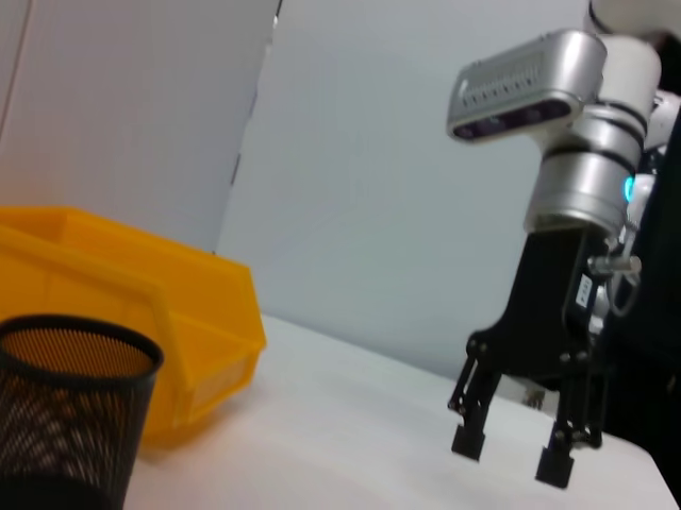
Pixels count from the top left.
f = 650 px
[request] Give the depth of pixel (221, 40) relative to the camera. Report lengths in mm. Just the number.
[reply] 747
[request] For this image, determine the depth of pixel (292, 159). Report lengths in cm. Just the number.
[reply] 87.5
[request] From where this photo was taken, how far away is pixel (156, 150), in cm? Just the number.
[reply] 70.1
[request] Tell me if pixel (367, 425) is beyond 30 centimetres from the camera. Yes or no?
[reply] Yes.
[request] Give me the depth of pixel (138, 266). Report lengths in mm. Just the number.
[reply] 572
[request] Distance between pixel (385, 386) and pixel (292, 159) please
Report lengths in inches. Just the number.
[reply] 13.1
